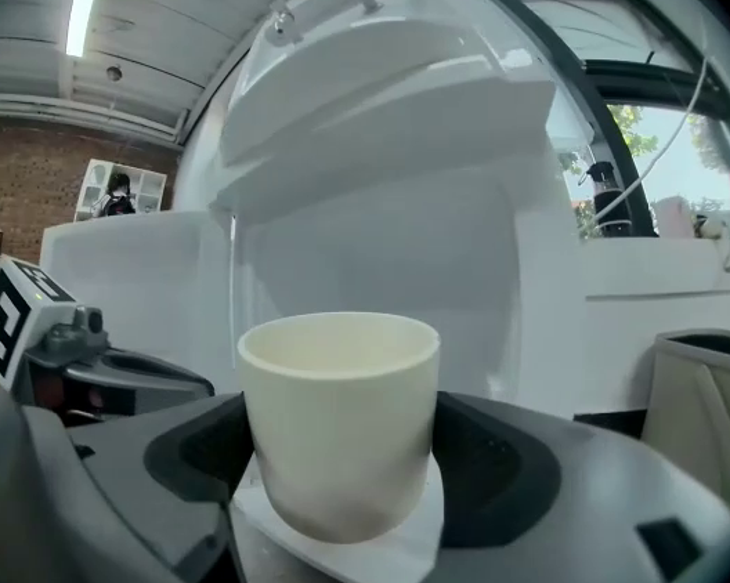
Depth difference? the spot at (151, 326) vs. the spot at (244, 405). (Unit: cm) 10.8 cm farther.
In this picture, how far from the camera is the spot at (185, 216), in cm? Estimated at 18.0 cm.
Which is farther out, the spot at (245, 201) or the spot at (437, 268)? the spot at (245, 201)
